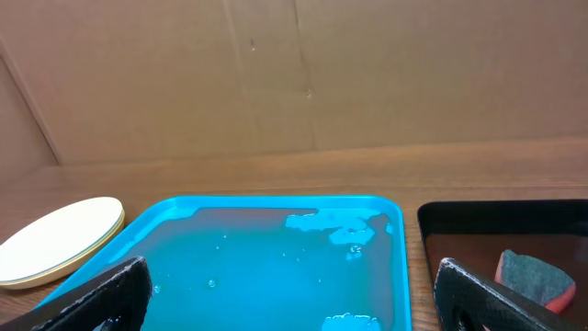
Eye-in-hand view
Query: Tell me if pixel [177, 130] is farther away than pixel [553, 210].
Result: Yes.
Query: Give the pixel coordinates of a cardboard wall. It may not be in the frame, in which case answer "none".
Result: [294, 74]
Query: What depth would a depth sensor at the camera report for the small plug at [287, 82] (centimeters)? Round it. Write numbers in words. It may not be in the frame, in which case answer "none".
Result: none
